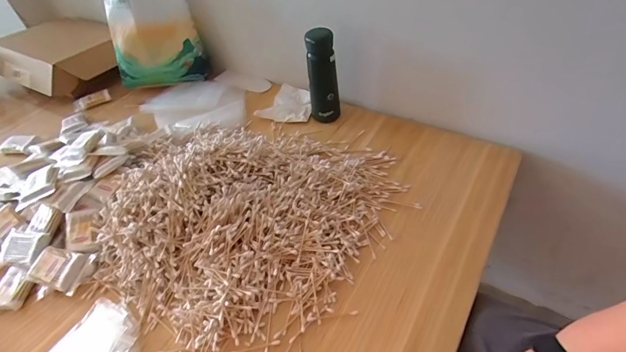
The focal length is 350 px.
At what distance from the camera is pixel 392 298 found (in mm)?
492

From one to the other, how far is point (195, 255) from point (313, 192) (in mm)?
207

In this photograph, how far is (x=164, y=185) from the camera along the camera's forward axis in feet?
1.81

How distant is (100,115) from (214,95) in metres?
0.29

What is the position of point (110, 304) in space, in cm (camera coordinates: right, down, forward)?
(-28.9, 18.4, 50.5)

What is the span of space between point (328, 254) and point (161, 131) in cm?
45.7

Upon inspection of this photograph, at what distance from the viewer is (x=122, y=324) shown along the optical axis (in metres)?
0.48

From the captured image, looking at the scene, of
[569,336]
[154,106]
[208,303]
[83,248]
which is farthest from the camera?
[154,106]

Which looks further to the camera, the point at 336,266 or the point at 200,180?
the point at 200,180

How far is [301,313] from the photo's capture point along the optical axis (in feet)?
1.60

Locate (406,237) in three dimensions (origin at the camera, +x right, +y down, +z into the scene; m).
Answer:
(0.145, 0.096, 0.547)

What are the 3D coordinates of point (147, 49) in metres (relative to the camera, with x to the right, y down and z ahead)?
(-0.383, -0.293, 0.819)

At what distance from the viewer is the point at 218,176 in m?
0.60

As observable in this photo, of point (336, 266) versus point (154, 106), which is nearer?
point (336, 266)

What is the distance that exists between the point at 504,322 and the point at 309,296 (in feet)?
0.83

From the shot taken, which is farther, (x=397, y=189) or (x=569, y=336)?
(x=397, y=189)

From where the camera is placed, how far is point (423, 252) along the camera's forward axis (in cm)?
53.4

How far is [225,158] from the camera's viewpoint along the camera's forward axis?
0.60 meters

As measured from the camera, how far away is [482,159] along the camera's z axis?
623mm

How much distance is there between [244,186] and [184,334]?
0.23 m

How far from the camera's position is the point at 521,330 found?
43.0 cm

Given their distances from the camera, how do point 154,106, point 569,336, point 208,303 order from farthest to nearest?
point 154,106 → point 208,303 → point 569,336

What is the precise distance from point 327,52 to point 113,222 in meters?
0.45
